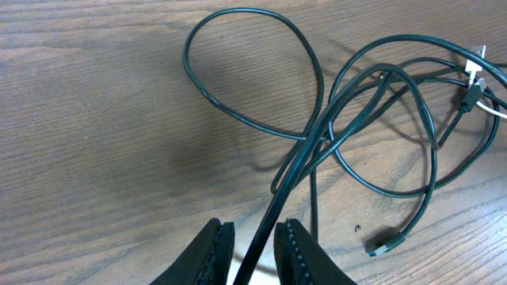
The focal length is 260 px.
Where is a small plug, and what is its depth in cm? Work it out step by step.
Location: (397, 238)
Endpoints: (371, 256), (403, 235)
Span in the image = √((403 − 371)² + (256 − 235)²) = 38 px
Actual span ≈ 3.5 cm
Depth = focal length × actual span / span in the image = 260 × 3.5 / 38 = 23.9 cm
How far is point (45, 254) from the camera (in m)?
0.189
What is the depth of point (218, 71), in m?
0.249
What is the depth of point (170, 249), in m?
0.202
